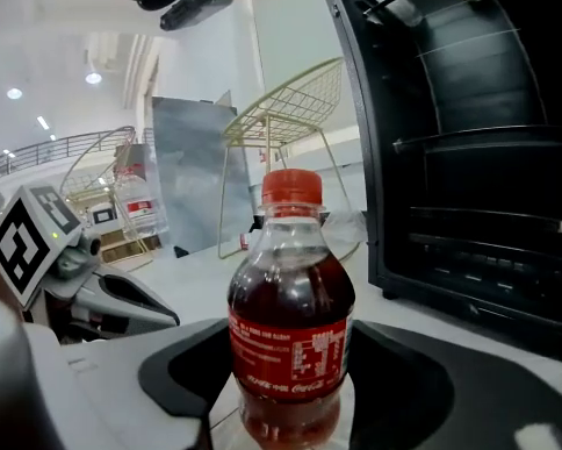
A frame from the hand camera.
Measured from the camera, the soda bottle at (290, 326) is 5.4 cm away.
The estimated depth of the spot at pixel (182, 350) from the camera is 4.7 cm.
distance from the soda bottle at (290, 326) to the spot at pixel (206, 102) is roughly 118.2 cm
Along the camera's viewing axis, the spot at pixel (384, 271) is 25.8 cm out.
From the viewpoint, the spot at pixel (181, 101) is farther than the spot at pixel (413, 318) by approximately 55.8 cm.
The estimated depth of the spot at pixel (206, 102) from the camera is 86.8 cm.
